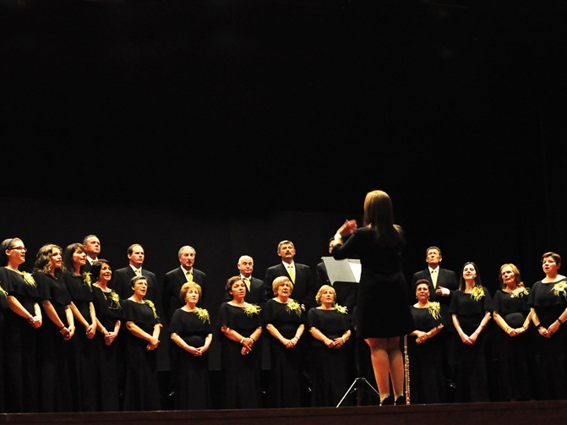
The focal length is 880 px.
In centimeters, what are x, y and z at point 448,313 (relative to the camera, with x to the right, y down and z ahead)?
(145, 89, 781)

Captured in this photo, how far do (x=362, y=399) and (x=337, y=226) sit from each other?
8.49 ft

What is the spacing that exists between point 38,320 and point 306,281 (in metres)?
2.74

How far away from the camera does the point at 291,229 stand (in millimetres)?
9558

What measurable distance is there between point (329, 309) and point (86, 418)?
158 inches

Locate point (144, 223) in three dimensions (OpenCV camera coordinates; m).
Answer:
(-1.42, 0.11, 9.02)

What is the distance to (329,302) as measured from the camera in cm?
737

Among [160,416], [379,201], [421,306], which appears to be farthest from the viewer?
[421,306]

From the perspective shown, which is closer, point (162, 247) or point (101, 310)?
point (101, 310)

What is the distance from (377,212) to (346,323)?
286 centimetres

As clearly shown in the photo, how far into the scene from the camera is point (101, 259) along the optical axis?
6906 millimetres

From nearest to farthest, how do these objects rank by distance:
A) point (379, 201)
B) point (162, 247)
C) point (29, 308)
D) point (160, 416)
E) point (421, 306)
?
point (160, 416)
point (379, 201)
point (29, 308)
point (421, 306)
point (162, 247)

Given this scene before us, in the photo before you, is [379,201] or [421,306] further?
[421,306]

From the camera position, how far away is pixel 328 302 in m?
7.36

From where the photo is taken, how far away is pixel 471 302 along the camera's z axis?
7668 millimetres

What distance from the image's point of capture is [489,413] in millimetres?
4063

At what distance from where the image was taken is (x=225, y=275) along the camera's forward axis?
30.4 ft

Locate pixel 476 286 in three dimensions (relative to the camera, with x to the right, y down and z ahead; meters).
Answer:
(1.69, 0.65, 7.78)

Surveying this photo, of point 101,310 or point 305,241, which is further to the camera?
point 305,241

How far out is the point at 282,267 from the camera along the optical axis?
7.99 m

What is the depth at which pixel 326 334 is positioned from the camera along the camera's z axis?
288 inches

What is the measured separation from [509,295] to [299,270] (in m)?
1.84

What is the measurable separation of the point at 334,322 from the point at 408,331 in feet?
8.99
